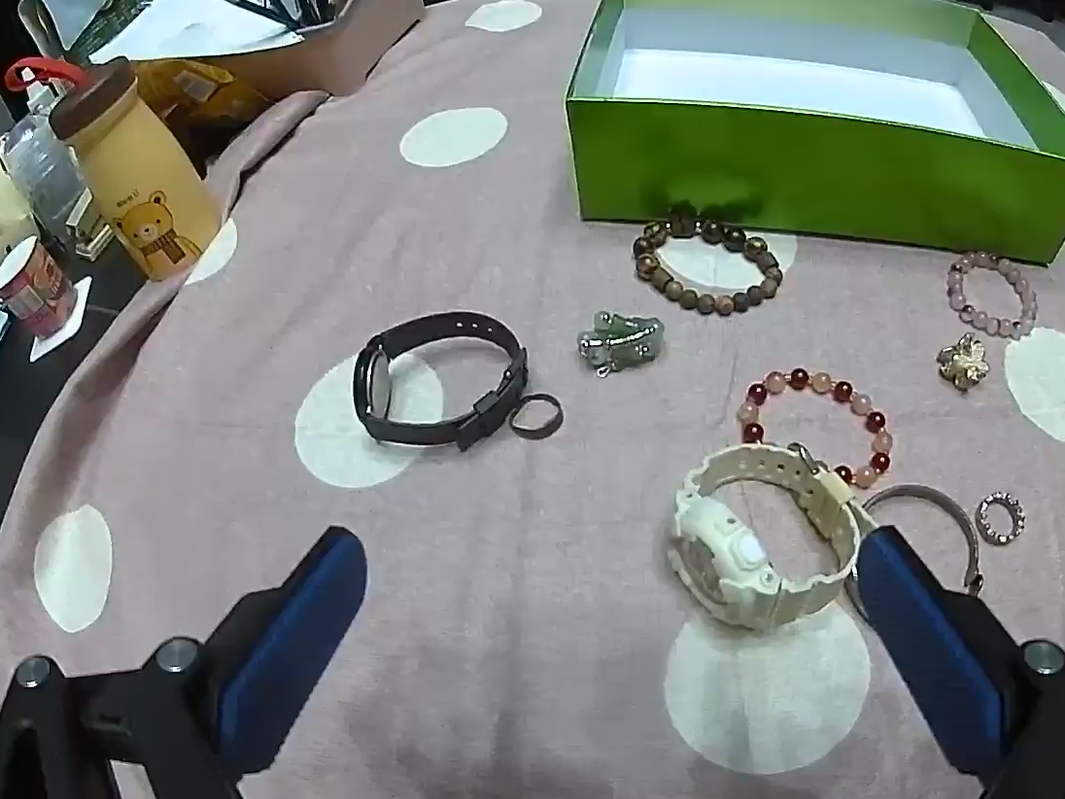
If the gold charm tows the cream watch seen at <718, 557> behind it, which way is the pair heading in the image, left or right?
right
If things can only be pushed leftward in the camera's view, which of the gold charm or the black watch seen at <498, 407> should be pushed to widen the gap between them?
the black watch
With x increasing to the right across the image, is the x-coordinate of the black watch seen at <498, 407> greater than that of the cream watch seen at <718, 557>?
no
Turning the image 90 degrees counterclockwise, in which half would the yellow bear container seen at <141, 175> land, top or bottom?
bottom
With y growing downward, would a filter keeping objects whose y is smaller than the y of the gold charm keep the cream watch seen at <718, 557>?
no
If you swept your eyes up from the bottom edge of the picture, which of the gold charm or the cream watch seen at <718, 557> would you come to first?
the cream watch
